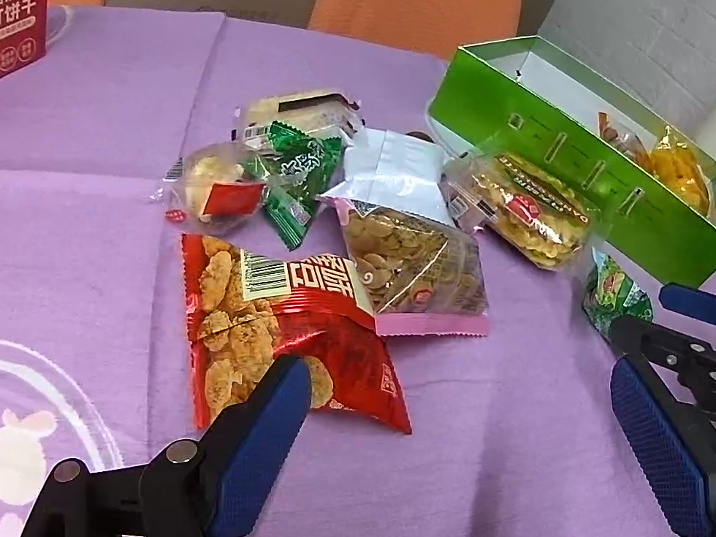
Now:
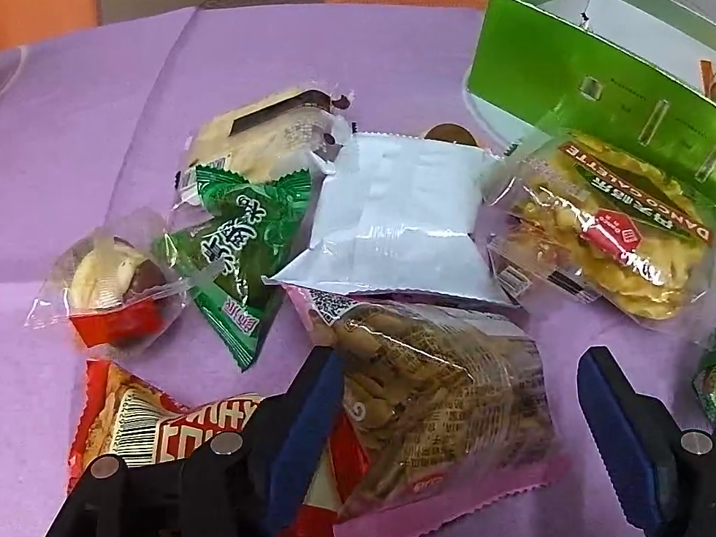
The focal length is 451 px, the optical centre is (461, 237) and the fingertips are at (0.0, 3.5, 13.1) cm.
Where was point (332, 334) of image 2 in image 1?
[361, 224]
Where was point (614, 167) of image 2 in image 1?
[529, 174]
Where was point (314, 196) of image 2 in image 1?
[341, 155]
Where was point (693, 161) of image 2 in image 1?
[581, 176]
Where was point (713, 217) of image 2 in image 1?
[594, 214]
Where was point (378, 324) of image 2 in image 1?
[396, 214]
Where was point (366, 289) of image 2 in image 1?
[381, 205]
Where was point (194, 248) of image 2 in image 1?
[276, 168]
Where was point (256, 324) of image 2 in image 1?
[308, 219]
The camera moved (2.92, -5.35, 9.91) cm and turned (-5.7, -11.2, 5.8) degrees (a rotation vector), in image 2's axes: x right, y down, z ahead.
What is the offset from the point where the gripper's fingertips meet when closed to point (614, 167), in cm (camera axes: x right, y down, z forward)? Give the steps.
Match in image 1: (529, 174)
Lens distortion: small
Without the rotation = (529, 174) rotated by (5.7, 11.2, -5.8) degrees = (616, 111)
Parallax in y = 111 − 167 = -56 px
Pixels from centre = 111 − 237 = -126 px
Depth = (focal length × move down − pixels from centre × move ahead) / parallax = (451 × (-5.35) − (-126) × 9.91) / (-56) = (-2412.85 − (-1248.66)) / (-56) = -1164.19 / (-56) = 20.8 cm
Right of the camera ≈ 7.4 cm
Down from the camera ≈ -3.4 cm
From the fingertips = (right, down, depth) − fingertips = (7.4, -3.4, 20.8) − (0.0, 3.5, 13.1) = (7.4, -6.9, 7.7) cm
Between the fingers? no
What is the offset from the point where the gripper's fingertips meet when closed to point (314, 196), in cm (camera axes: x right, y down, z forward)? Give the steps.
Match in image 1: (341, 155)
Lens distortion: small
Without the rotation = (341, 155) rotated by (5.7, 11.2, -5.8) degrees = (420, 119)
Parallax in x = 420 − 314 = 106 px
Pixels from centre = 420 − 461 = -41 px
Depth = (focal length × move right − pixels from centre × move ahead) / parallax = (451 × 2.92 − (-41) × 9.91) / 106 = (1316.92 − (-406.31)) / 106 = 1723.23 / 106 = 16.3 cm
Right of the camera ≈ -5.5 cm
Down from the camera ≈ -1.6 cm
From the fingertips = (right, down, depth) − fingertips = (-5.5, -1.6, 16.3) − (0.0, 3.5, 13.1) = (-5.5, -5.1, 3.2) cm
Between the fingers? no
